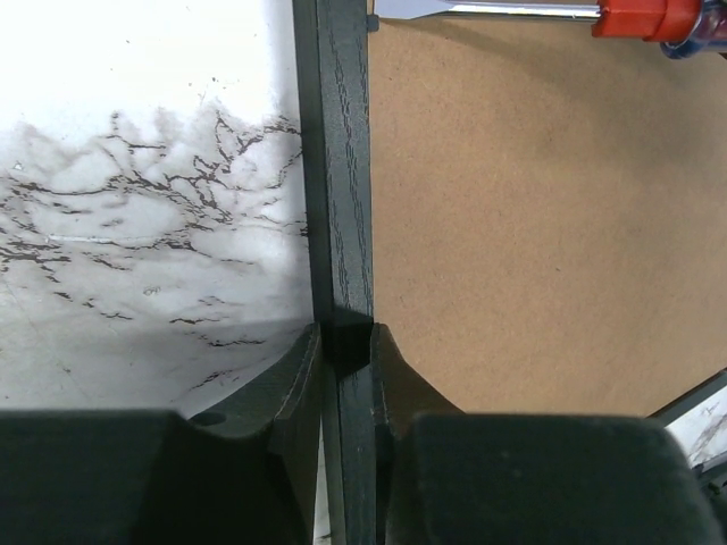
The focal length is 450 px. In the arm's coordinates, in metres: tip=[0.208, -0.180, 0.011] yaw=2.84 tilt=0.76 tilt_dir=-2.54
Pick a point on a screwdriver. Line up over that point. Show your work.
Screwdriver: at (687, 27)
Spot straight below the gripper: (347, 334)
Error right in the image ≈ 0.076 m
Error up in the image ≈ 0.091 m
Image right, in the arm's axes = (cos(yaw), sin(yaw)) = (cos(2.84), sin(2.84)) = (-0.955, 0.297)
Image up, in the arm's axes = (-sin(yaw), cos(yaw)) = (-0.297, -0.955)
Move = error right × image right + error up × image up = 0.076 × (-0.955, 0.297) + 0.091 × (-0.297, -0.955) = (-0.100, -0.064) m
New position = tip + move = (0.208, -0.180) + (-0.100, -0.064) = (0.108, -0.244) m
Length of the move = √((-0.100)² + (-0.064)²) = 0.119 m
Lined up before the move (within 0.02 m)? 0.119 ≥ 0.02, so no
